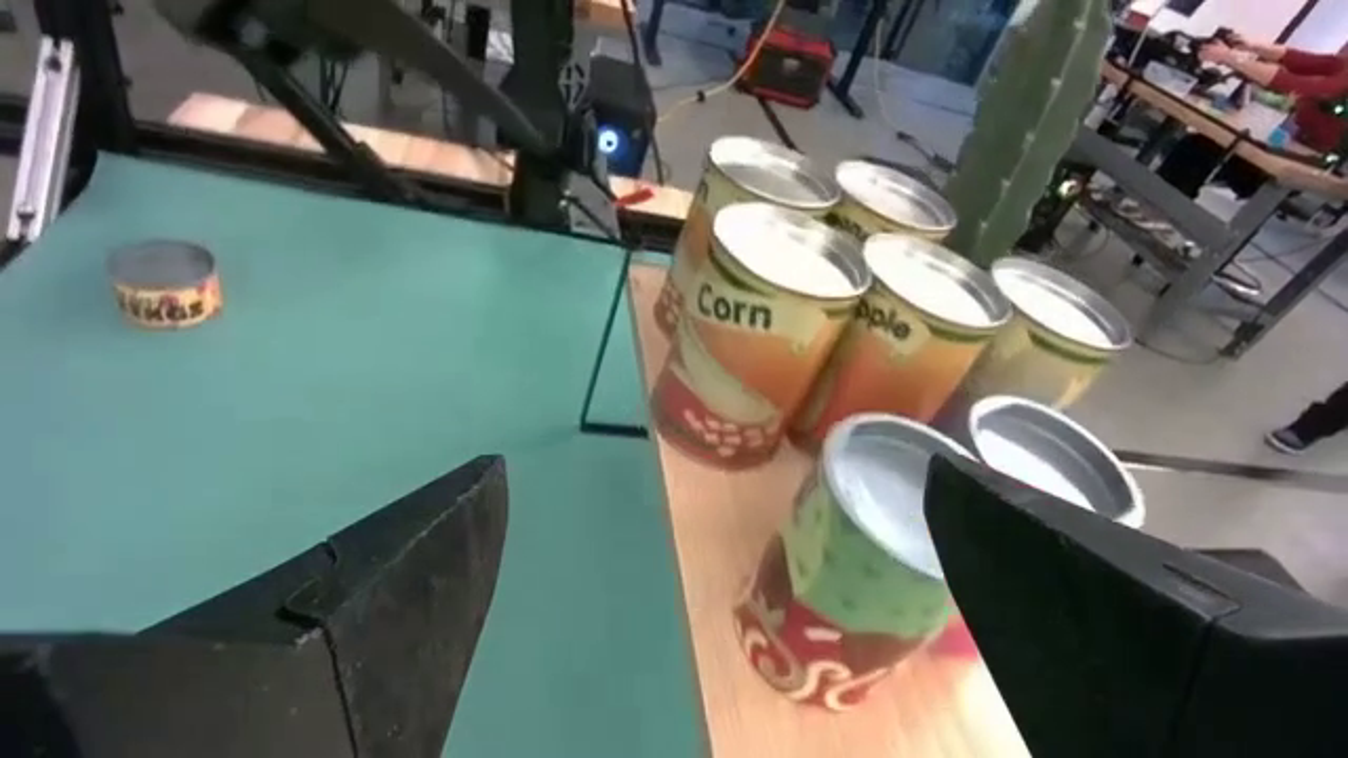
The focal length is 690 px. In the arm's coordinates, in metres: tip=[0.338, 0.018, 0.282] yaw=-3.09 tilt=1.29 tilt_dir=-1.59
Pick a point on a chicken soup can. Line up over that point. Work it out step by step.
Chicken soup can: at (891, 203)
Spot straight below the gripper: below the image
Offset right in the image ≈ 0.113 m
Offset up in the image ≈ 0.250 m
Image right, in the arm's axes = (cos(yaw), sin(yaw)) = (cos(-3.09), sin(-3.09)) = (-0.999, -0.052)
Image up, in the arm's axes = (-sin(yaw), cos(yaw)) = (0.052, -0.999)
Move = offset right × image right + offset up × image up = 0.113 × (-0.999, -0.052) + 0.250 × (0.052, -0.999) = (-0.100, -0.256) m
New position = tip + move = (0.338, 0.018) + (-0.100, -0.256) = (0.238, -0.238) m
Length of the move = √((-0.100)² + (-0.256)²) = 0.275 m
Lined up before moving (within 0.02 m)? 0.275 ≥ 0.02, so no
